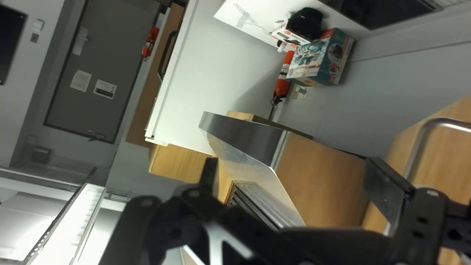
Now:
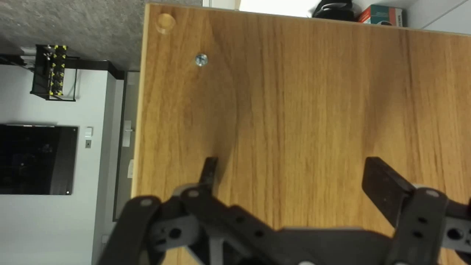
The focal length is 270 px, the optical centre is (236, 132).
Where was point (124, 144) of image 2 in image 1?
[75, 51]
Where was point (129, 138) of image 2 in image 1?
[82, 47]
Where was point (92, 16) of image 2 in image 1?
out of view
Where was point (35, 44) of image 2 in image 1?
out of view
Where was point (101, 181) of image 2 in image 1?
[40, 81]
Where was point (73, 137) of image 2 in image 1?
[19, 25]
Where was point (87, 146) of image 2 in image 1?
[33, 40]
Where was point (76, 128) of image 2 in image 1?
[24, 16]
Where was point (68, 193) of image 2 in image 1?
[0, 82]
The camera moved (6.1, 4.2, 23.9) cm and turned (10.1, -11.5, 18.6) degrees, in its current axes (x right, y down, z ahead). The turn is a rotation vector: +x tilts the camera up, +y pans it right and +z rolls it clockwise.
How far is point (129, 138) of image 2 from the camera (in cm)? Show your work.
Same point in image 1: (82, 47)
Lens distortion: small
With the camera's turn undone = (82, 47) rotated by (-10.1, 11.5, -18.6) degrees = (140, 140)
Parallax in x = 140 - 129 = 11 px
Pixels from centre = 140 - 236 = -96 px
Depth = (focal length * move right - pixels from centre * move ahead) / parallax = (270 * 6.1 - (-96) * 23.9) / 11 = (1647 - (-2294.4)) / 11 = 3941.4 / 11 = 358.3 cm
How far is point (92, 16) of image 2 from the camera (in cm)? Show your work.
Same point in image 1: out of view, so can't triangulate
Depth ~ 245.0 cm
